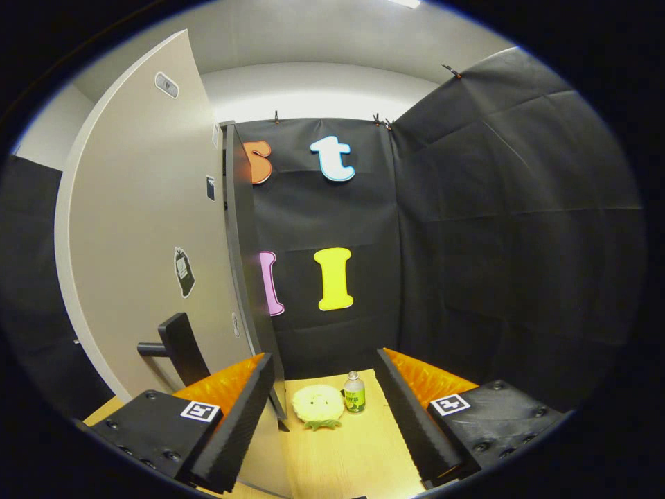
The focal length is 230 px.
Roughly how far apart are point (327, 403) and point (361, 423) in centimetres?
13.3

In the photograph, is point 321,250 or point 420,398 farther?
point 321,250

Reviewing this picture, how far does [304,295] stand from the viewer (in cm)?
96.9

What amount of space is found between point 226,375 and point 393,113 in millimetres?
1474

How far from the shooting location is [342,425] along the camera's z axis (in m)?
0.46

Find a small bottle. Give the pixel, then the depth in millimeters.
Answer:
[354, 393], 507 millimeters

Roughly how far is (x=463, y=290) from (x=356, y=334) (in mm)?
560

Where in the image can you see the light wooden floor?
(351, 450)

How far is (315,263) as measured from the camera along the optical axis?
3.211 feet

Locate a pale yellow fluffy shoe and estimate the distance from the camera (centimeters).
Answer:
(318, 405), 51.1 centimeters

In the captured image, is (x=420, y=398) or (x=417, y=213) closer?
(x=420, y=398)

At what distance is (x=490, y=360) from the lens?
0.55 metres

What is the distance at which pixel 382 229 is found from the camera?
1.05 metres

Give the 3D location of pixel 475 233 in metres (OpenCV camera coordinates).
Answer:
(0.484, -0.065, 0.660)

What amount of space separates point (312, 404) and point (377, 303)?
638 millimetres

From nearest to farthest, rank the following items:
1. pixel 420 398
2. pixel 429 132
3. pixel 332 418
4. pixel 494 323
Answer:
pixel 420 398 → pixel 332 418 → pixel 494 323 → pixel 429 132

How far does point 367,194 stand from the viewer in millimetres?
1032

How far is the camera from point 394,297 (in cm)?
106.8

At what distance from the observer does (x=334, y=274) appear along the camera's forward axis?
3.272ft

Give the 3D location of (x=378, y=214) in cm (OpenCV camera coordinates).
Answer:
(21.7, -19.0, 104.5)

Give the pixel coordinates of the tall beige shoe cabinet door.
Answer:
(150,235)
